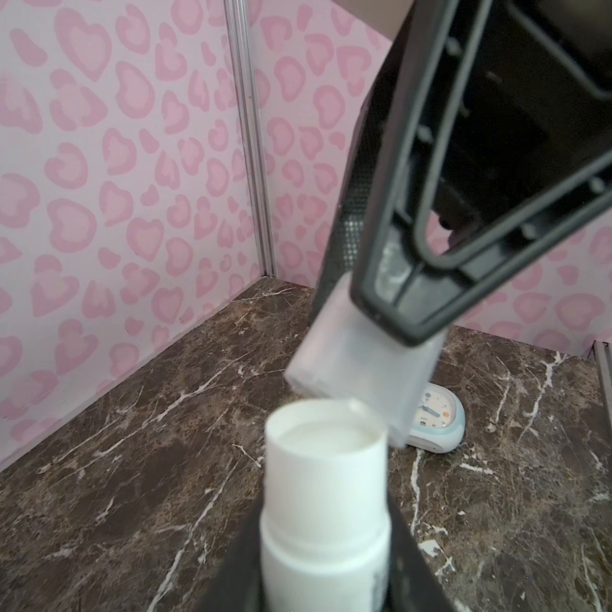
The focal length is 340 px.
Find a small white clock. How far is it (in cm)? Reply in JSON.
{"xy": [435, 432], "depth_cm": 43.6}
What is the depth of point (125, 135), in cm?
54.8
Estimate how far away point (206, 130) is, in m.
0.676
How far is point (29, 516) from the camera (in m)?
0.403
